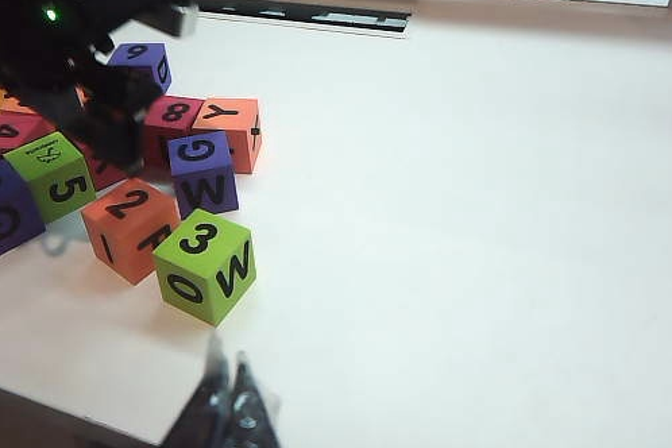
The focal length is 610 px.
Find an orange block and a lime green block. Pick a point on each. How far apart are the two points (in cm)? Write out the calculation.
Orange block: at (127, 223), depth: about 45.1 cm
Lime green block: at (205, 261), depth: about 41.3 cm
Difference in the image plane: about 6.6 cm
Depth difference = 45.1 - 41.3 = 3.8 cm
Distance = sqrt(difference in the image plane^2 + depth difference^2) = sqrt(6.6^2 + 3.8^2) = 7.6 cm
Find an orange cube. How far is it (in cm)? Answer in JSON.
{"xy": [235, 116], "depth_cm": 55.5}
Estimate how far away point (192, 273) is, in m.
0.41
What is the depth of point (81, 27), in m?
0.39
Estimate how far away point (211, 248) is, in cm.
42.2
